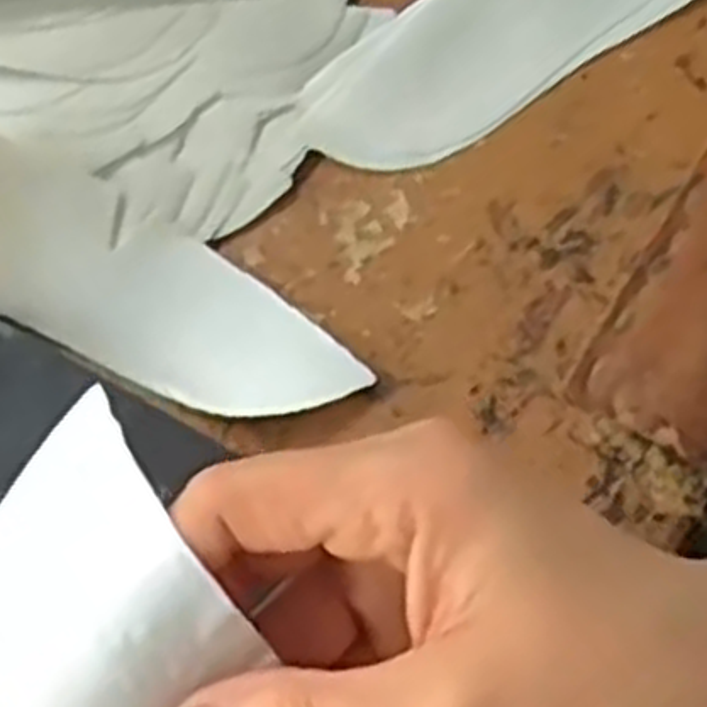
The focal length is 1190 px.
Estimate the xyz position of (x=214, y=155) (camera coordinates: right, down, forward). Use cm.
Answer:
(-5.1, -7.3, 43.7)

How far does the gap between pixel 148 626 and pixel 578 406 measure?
8.01 inches

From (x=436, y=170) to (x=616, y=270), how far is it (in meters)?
0.078

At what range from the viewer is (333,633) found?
0.878 ft

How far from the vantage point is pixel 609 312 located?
41.8 cm

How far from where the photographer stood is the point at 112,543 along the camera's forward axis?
0.246 m

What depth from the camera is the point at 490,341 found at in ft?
1.365

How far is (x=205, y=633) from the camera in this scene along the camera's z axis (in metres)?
0.245

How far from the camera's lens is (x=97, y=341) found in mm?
416

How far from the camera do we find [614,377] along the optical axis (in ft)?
1.333

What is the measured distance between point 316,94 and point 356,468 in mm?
241

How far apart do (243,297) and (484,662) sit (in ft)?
0.733

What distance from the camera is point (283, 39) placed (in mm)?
452

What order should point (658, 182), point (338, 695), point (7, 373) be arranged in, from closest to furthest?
point (338, 695)
point (7, 373)
point (658, 182)

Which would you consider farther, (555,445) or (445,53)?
(445,53)

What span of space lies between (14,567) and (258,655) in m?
0.053

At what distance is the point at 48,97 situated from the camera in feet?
1.395

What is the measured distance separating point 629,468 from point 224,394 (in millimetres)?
139

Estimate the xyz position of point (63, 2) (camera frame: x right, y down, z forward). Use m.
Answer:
(-0.106, -0.129, 0.441)

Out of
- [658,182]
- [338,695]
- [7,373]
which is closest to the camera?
[338,695]

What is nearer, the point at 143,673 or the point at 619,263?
the point at 143,673

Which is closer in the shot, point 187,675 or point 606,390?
point 187,675

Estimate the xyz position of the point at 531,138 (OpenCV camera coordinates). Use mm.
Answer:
(68, -82, 448)
